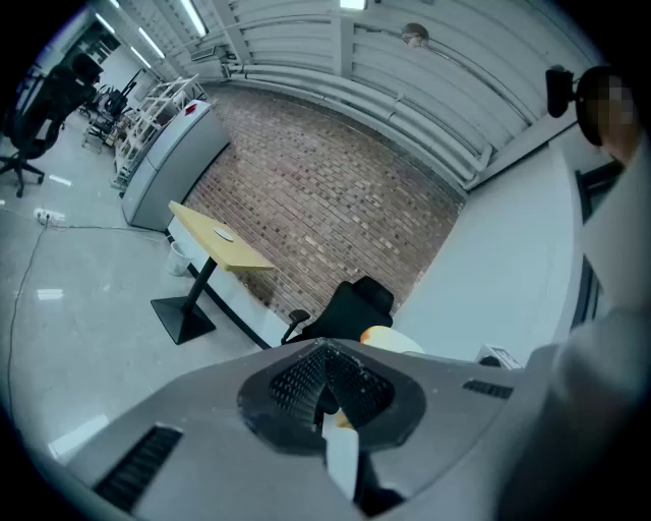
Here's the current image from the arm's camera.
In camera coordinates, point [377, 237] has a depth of 1.39 meters.
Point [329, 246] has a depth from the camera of 1.41 meters.
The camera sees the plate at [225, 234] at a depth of 0.95 meters.
